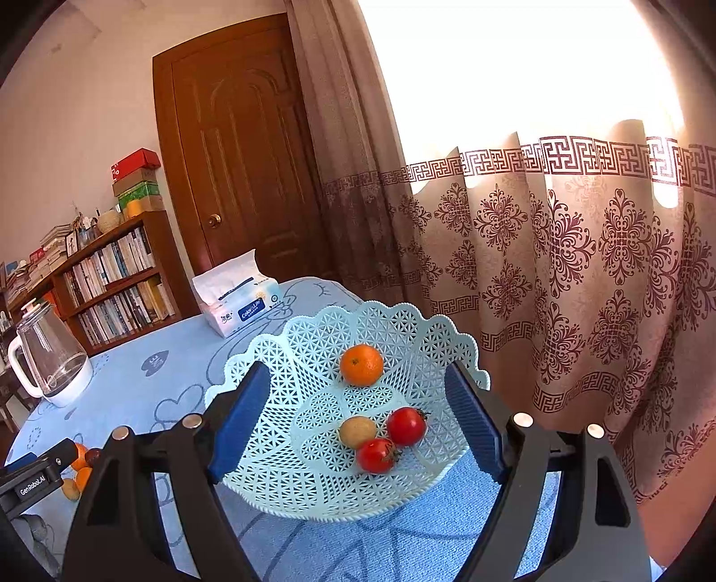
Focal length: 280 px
Give the depth of the point at x=202, y=105 relative to the camera.

About 1.034 meters

If I'm looking through this camera, how far away is the patterned curtain at x=582, y=269?

About 0.272 meters

How far does the camera sit from the point at x=335, y=92?

About 0.843 meters

For this image, is the point at x=340, y=265 less than 0.76 meters away from the camera? Yes or no?

No

Measure how far the pale blue lattice basket at x=286, y=358 and the tan fruit at x=358, y=430 are from each other.

About 0.119 meters

